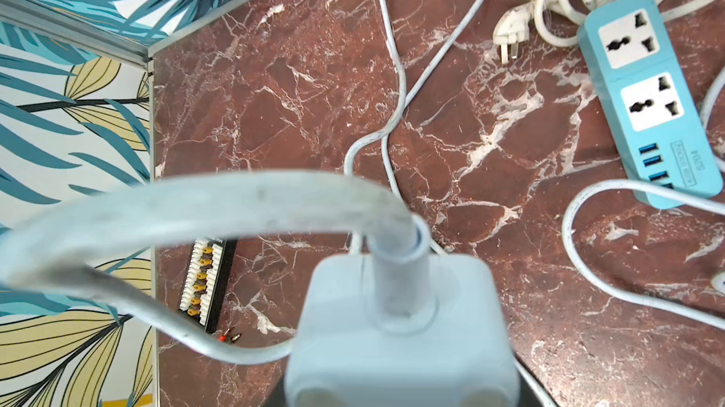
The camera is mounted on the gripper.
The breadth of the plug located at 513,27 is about 34 millimeters.
